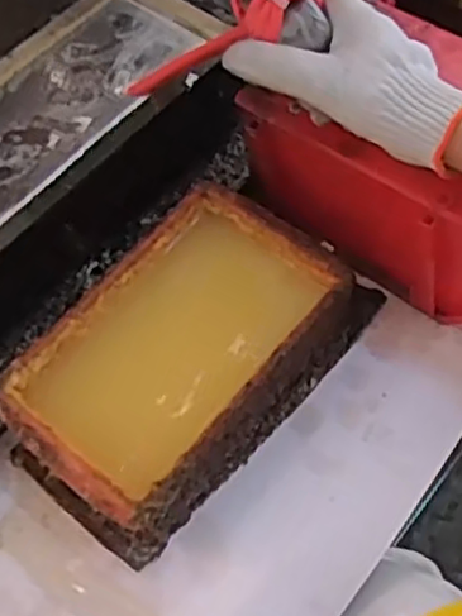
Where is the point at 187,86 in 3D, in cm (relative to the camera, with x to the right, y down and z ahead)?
(-3.1, -16.1, 58.8)

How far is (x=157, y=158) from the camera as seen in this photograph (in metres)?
0.61

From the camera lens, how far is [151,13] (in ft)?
2.08

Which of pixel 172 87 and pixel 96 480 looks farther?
pixel 172 87

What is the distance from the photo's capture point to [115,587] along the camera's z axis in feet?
1.67

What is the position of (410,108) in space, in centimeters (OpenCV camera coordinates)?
(9.9, -11.0, 43.5)

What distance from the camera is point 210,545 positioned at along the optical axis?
1.688 feet

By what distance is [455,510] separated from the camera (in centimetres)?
127.0

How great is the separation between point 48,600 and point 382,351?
0.25 metres

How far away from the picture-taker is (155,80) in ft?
1.91

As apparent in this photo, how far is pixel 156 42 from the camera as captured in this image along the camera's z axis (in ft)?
2.02

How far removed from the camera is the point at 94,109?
592mm

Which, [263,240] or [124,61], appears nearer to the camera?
[263,240]

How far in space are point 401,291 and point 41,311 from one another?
25.7cm

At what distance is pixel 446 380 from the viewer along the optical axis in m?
0.53

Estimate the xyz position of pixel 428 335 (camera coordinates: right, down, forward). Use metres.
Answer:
(0.135, 0.019, 0.550)

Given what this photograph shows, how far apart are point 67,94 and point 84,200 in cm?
8.9

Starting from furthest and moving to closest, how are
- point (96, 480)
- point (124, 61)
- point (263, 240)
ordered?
point (124, 61)
point (263, 240)
point (96, 480)

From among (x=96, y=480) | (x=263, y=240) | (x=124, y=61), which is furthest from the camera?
(x=124, y=61)

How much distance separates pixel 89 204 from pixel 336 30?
0.22m

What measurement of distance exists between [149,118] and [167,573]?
0.976 ft

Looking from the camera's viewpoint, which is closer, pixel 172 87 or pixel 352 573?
pixel 352 573

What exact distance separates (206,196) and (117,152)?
0.230 ft
